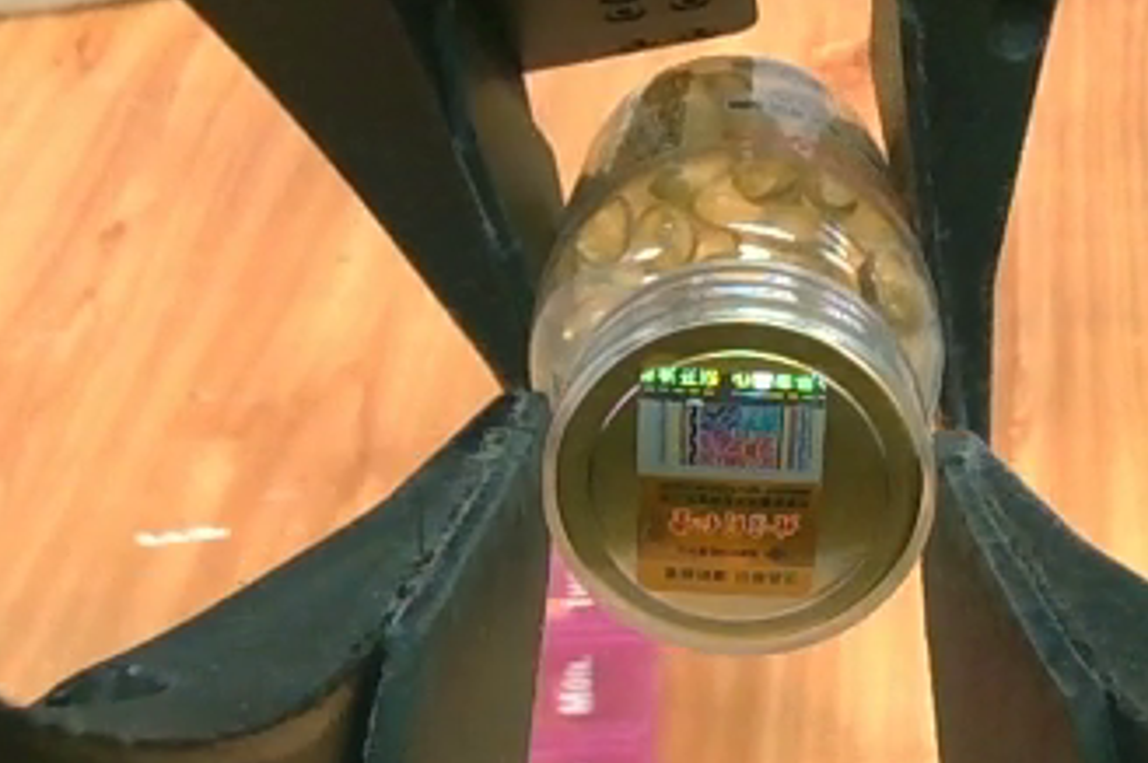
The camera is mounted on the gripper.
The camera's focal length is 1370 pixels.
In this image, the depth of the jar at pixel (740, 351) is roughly 135 millimeters.
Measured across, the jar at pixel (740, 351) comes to 47 millimeters.
